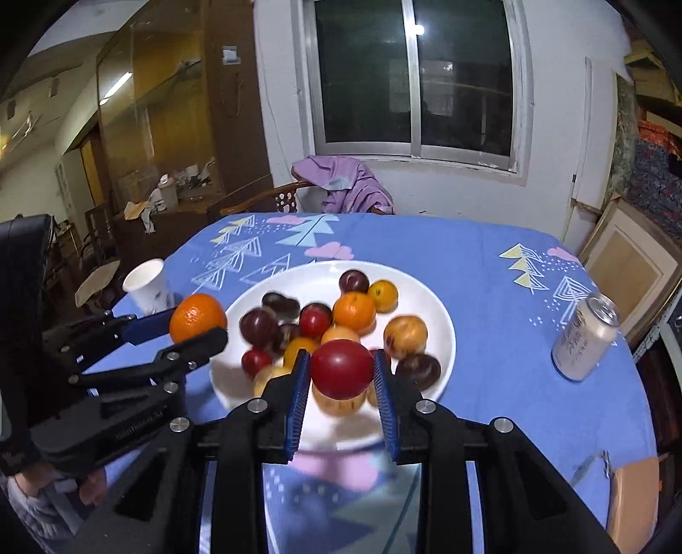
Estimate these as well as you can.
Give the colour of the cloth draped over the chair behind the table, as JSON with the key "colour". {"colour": "purple"}
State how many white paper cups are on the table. One
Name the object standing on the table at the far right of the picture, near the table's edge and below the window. A drink can
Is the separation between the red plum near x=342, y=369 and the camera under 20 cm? yes
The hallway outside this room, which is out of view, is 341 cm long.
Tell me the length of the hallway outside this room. The hallway outside this room is 341 cm long.
